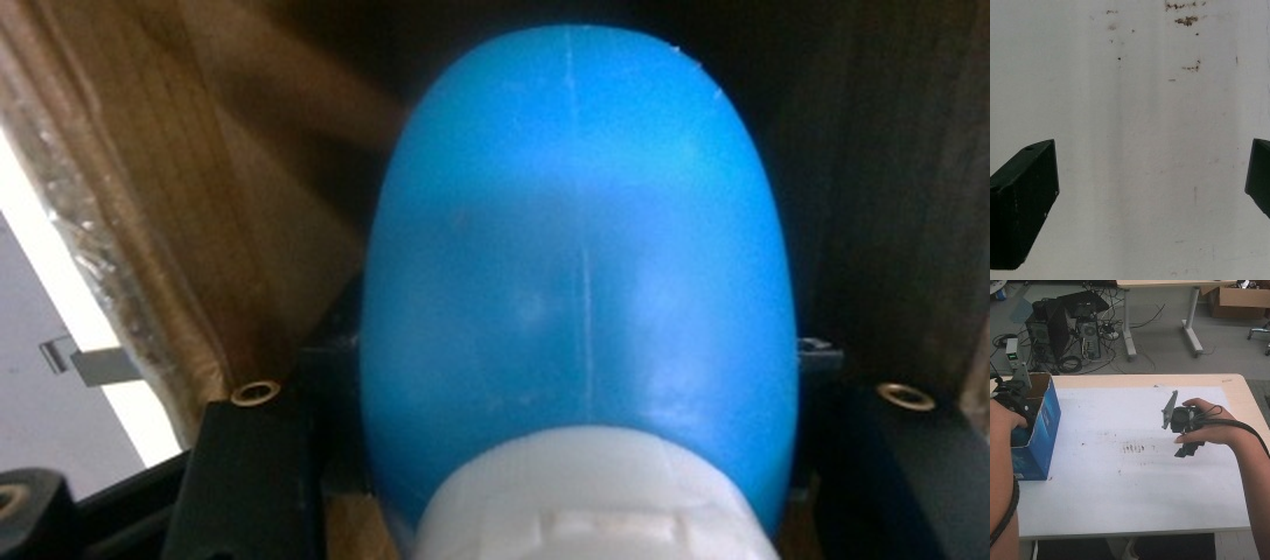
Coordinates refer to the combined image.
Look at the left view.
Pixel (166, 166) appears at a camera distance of 63 mm.
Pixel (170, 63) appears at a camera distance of 64 mm.
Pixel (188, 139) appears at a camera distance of 67 mm.
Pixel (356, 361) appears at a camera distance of 80 mm.
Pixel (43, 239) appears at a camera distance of 252 mm.
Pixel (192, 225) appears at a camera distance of 68 mm.
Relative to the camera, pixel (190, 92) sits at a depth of 68 mm.
